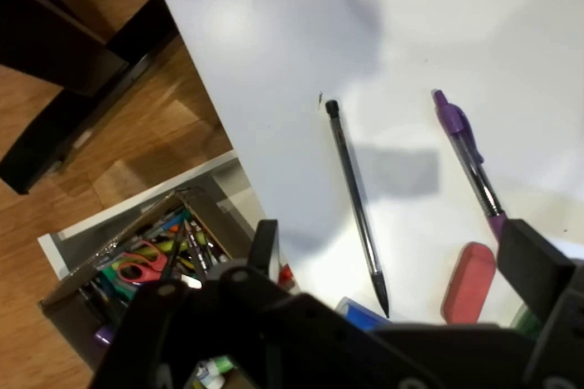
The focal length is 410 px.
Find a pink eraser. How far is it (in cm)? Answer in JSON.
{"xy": [469, 283], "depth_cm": 27.2}
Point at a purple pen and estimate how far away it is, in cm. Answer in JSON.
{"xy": [452, 117], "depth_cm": 25.9}
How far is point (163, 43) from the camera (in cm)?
87.3
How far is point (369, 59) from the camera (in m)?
0.264
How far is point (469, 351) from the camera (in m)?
0.088
